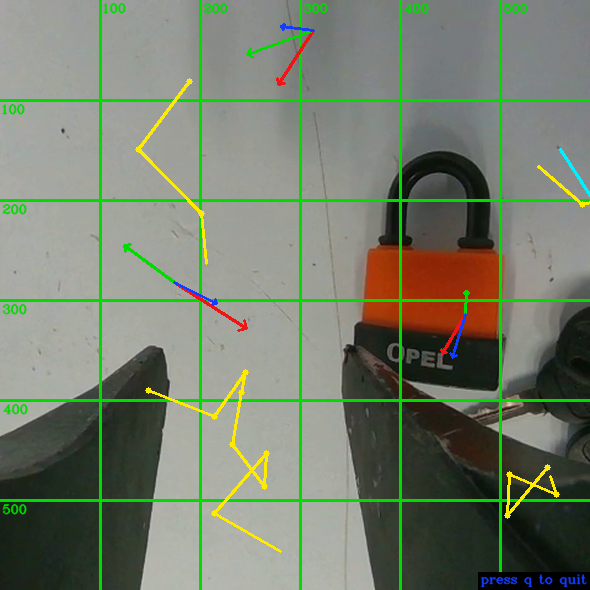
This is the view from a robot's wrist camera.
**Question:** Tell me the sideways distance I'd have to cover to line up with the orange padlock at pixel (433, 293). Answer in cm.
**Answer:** right 5.5 centimetres

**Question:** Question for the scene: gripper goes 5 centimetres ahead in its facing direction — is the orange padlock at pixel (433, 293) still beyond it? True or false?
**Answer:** false

